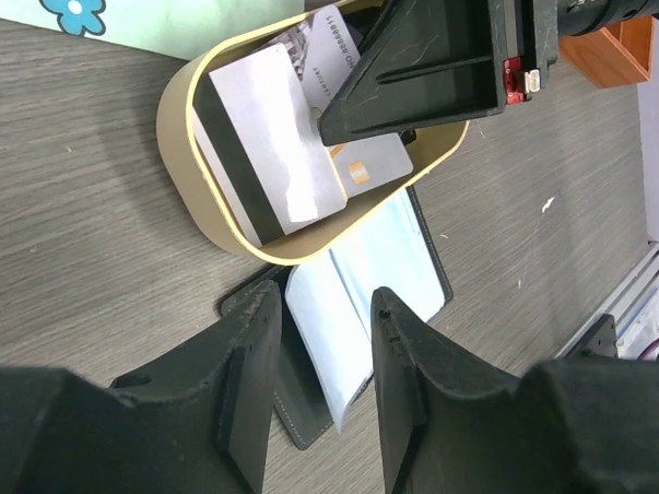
sideways move needed to align with the tan tray at 178,128 (cm)?
left 5.8 cm

How much does the wrist need to advance for the fingertips to be even with the tan tray at 178,128 (cm)?
7.0 cm

